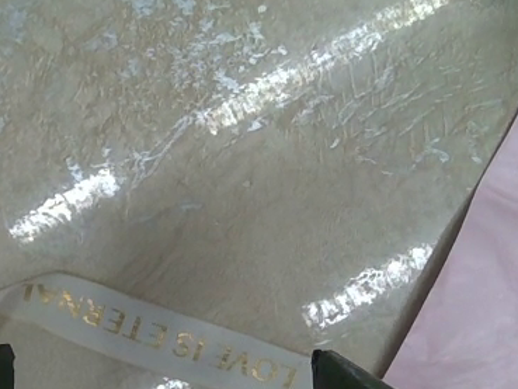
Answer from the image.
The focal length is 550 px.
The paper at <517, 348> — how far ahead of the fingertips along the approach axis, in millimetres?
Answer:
The paper at <517, 348>: 37 millimetres.
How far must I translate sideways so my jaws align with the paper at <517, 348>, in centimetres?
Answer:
13.6 centimetres to the right, more or less.
